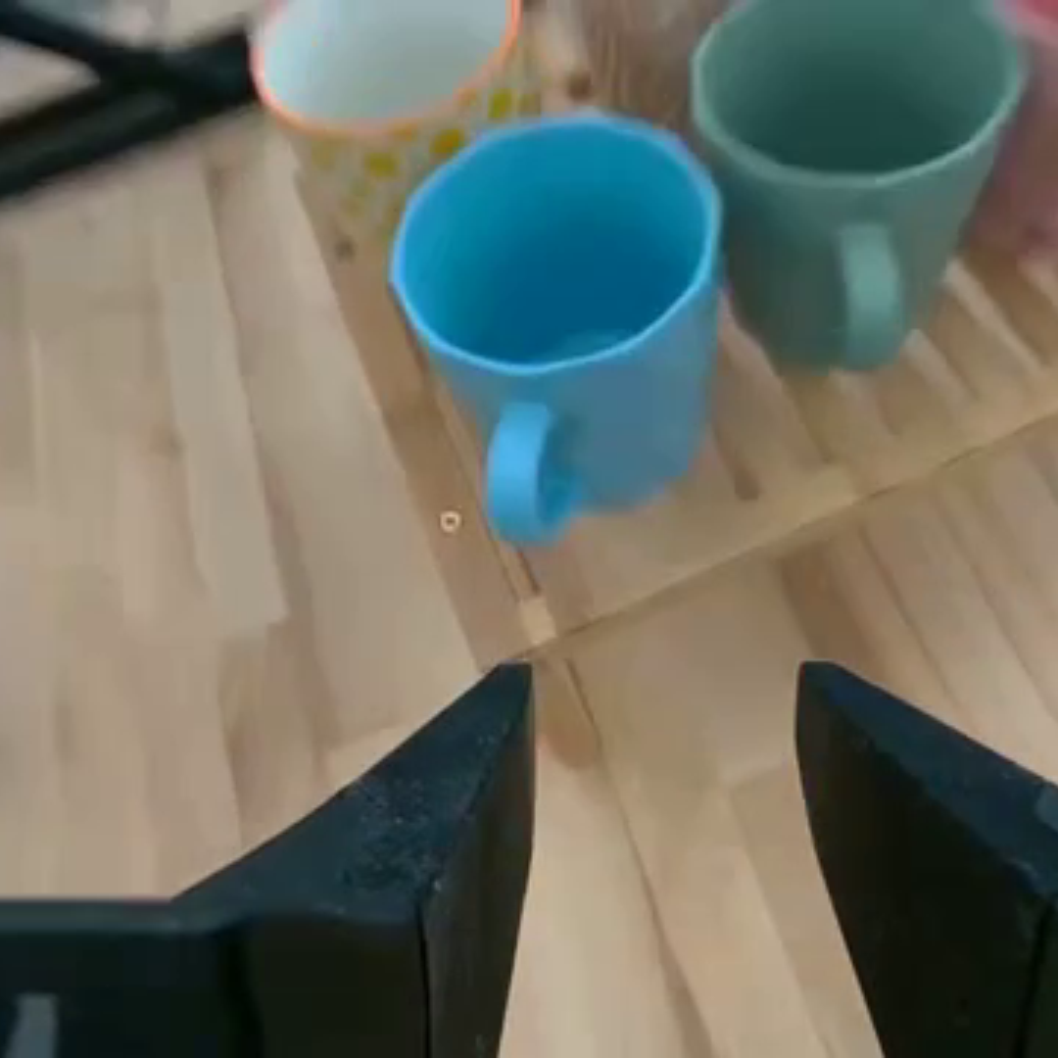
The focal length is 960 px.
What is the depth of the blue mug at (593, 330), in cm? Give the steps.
Real span ≈ 11.8 cm
Endpoints: (507, 126), (660, 489)
Apparent span = √((660 − 507)² + (489 − 126)²) = 394 px
Depth = focal length × real span / apparent span = 960 × 11.8 / 394 = 28.8 cm
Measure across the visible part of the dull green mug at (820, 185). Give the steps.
Real span ≈ 7.1 cm
Endpoints: (718, 185), (983, 185)
Apparent span = 983 − 718 = 265 px
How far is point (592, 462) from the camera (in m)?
0.278
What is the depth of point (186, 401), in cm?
58.5
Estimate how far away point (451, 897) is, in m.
0.066
